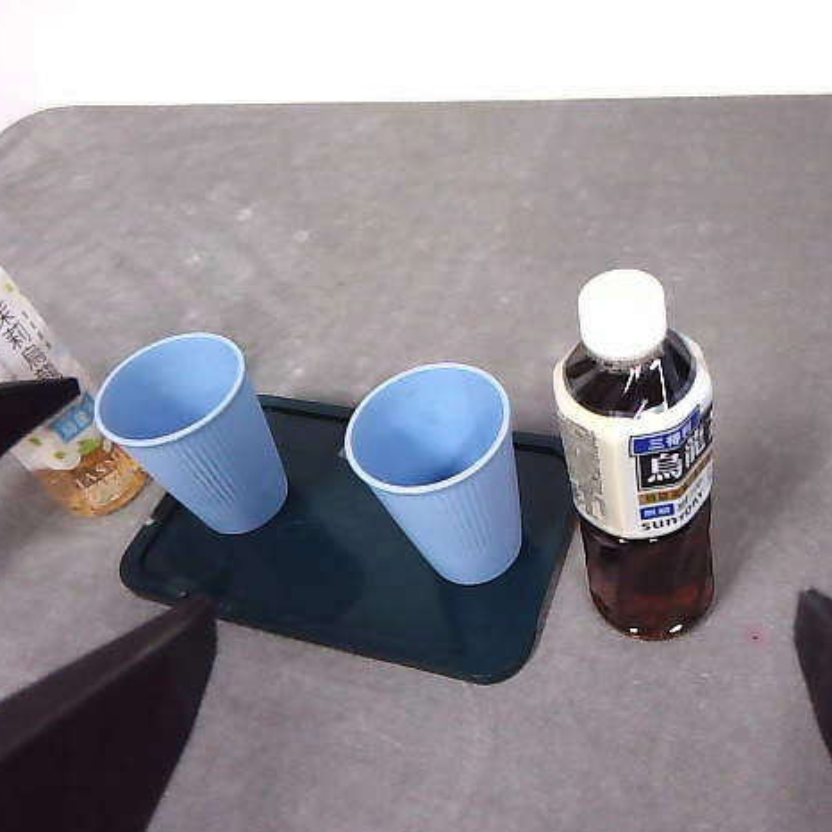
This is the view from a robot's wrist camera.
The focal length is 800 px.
which is further from the gripper's fingertips, the bottle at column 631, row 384 or the tray at column 331, row 575? give the object's name.

tray

Which of the two, the blue cup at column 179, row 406 or the cap at column 620, row 302, is closer to the gripper's fingertips right now?

cap

